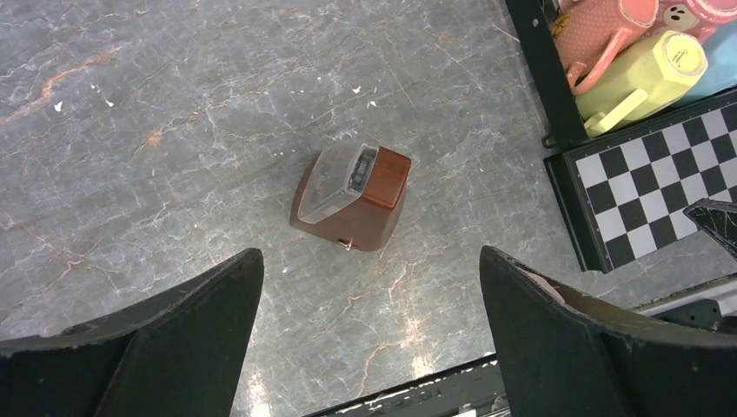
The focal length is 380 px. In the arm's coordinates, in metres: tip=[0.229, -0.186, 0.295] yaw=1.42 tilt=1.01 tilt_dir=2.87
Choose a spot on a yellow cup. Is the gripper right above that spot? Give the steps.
Yellow cup: pixel (659, 69)
Where the gripper would land: (322, 255)
Gap right in the picture ≈ 0.330 m
Gap up in the picture ≈ 0.187 m
Picture right, in the arm's axes = (cos(yaw), sin(yaw)) = (cos(1.42), sin(1.42)) = (0.150, 0.989)
Picture up, in the arm's axes = (-sin(yaw), cos(yaw)) = (-0.989, 0.150)
Move = gap right × picture right + gap up × picture up = 0.330 × (0.150, 0.989) + 0.187 × (-0.989, 0.150) = (-0.135, 0.354) m
New position = tip + move = (0.229, -0.186) + (-0.135, 0.354) = (0.094, 0.168) m
Length of the move = √((-0.135)² + 0.354²) = 0.379 m
Lined up (within 0.02 m)? 0.379 ≥ 0.02, so no
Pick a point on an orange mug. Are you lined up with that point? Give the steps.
Orange mug: pixel (600, 26)
Where the gripper would land: (322, 255)
Gap right in the picture ≈ 0.286 m
Gap up in the picture ≈ 0.243 m
Picture right, in the arm's axes = (cos(yaw), sin(yaw)) = (cos(1.42), sin(1.42)) = (0.150, 0.989)
Picture up, in the arm's axes = (-sin(yaw), cos(yaw)) = (-0.989, 0.150)
Move = gap right × picture right + gap up × picture up = 0.286 × (0.150, 0.989) + 0.243 × (-0.989, 0.150) = (-0.197, 0.319) m
New position = tip + move = (0.229, -0.186) + (-0.197, 0.319) = (0.032, 0.133) m
Length of the move = √((-0.197)² + 0.319²) = 0.375 m
Lined up (within 0.02 m)? 0.375 ≥ 0.02, so no
